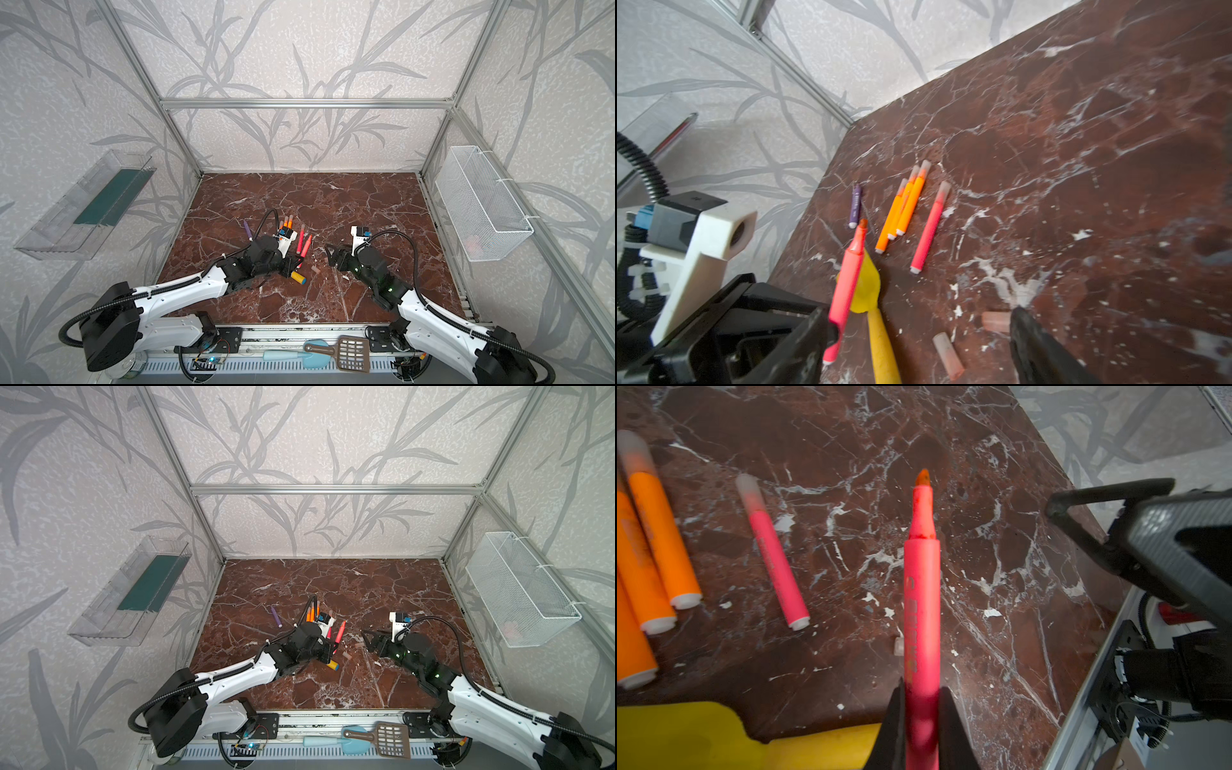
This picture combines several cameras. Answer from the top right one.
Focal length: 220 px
From the camera's perspective on the wrist, up or down to point at the yellow toy shovel near 873,319?
down
my fingertips and the capped pinkish-red pen near 929,226: how far apart?
approximately 21.5 centimeters
Determine if the yellow toy shovel near 873,319 is positioned left of the end effector. Yes or no?
yes
Distance from the jaw tips to the yellow toy shovel near 873,319 along the approach axis?
approximately 12.3 centimeters
